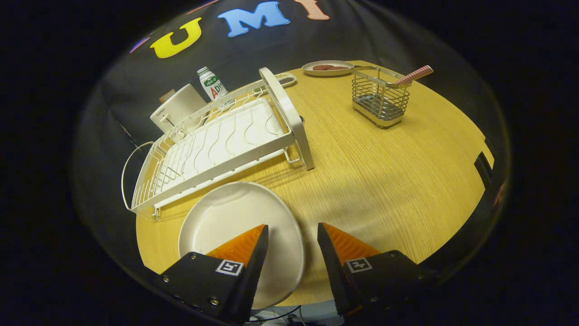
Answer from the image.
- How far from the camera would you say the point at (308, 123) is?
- 25.0 centimetres.
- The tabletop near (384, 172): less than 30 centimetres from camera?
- Yes.
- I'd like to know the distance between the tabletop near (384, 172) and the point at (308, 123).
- 15.8 centimetres.
